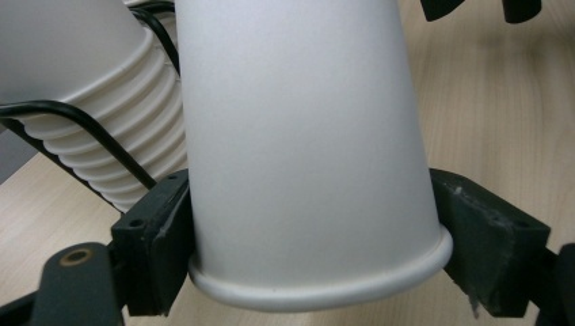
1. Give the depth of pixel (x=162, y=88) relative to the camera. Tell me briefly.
That's 0.170 m.
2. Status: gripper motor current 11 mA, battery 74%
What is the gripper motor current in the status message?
The gripper motor current is 11 mA.
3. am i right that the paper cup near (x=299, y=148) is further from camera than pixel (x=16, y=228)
no
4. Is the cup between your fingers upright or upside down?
It looks upside down, with its rolled rim at the bottom.
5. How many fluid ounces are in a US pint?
16 fluid ounces
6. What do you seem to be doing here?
Handling cups from a stack
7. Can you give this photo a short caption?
Gripper holding a white cup
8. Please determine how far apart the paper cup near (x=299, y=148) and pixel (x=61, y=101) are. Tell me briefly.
It's about 0.130 m.
